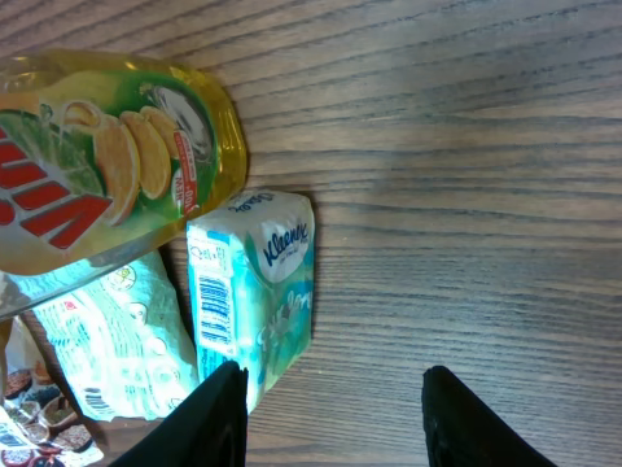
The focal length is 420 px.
Question: With focus locked on the snack pouch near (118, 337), does the small teal packet near (253, 238) sit in front of the focus or behind the focus?
Answer: in front of the focus

Question: From the camera's angle, does the snack pouch head right if it's pushed away from the small teal packet near (253, 238)?
Answer: no

Question: A lid slides in horizontally and hides the snack pouch only after hiding the small teal packet near (253, 238). From which side of the image does it enter: left or right?
Answer: right

Question: After a quarter turn clockwise of the image, which of the snack pouch or the small teal packet near (253, 238) lies closer to the right edge?
Answer: the small teal packet

Question: In standard image coordinates, where y grows downward, which of the small teal packet near (253, 238) or the snack pouch has the smaller y value?
Answer: the small teal packet

